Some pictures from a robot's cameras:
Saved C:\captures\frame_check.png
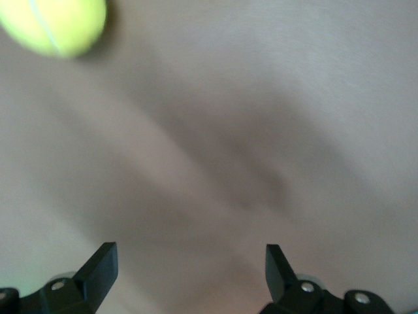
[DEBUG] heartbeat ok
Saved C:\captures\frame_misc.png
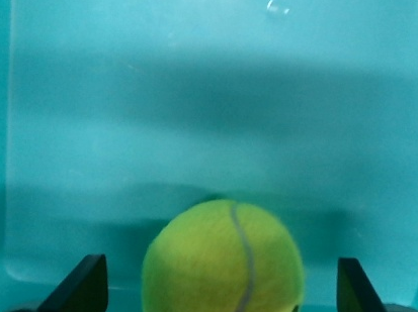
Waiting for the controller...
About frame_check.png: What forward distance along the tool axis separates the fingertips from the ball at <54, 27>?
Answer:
roughly 18 mm
